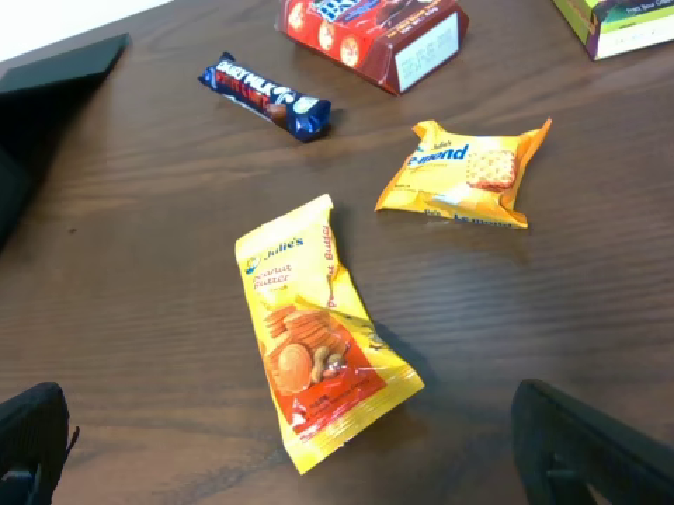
In which horizontal direction in the image should the gripper be moved to increase its clearance from the yellow packet at pixel <340, 379>?
Answer: Left
Is the small blue packet at pixel <288, 107> located within 5 cm of the gripper's pointing line?
Answer: Yes
Is the small blue packet at pixel <288, 107> supposed to come closer to the camera or go farther from the camera to get to the yellow packet at pixel <340, 379>?
Answer: Closer
